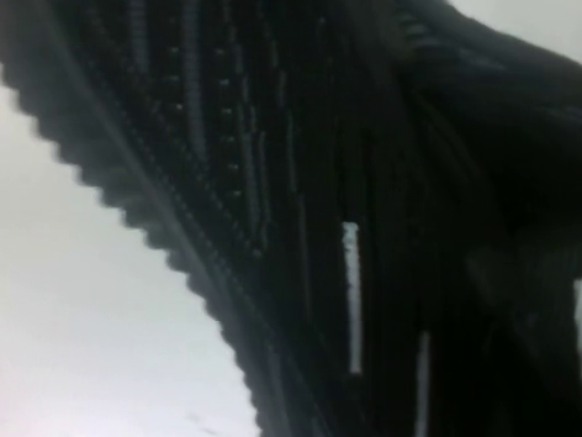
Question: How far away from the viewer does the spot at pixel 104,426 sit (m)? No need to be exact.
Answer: ~0.36 meters

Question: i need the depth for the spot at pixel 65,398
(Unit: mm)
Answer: ~363 millimeters

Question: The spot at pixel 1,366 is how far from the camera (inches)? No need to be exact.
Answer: ~14 inches

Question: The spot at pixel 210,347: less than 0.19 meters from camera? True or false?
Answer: false

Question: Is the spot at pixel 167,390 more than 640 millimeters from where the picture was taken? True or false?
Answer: false

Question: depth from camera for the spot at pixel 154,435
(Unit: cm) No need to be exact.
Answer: ~36 centimeters

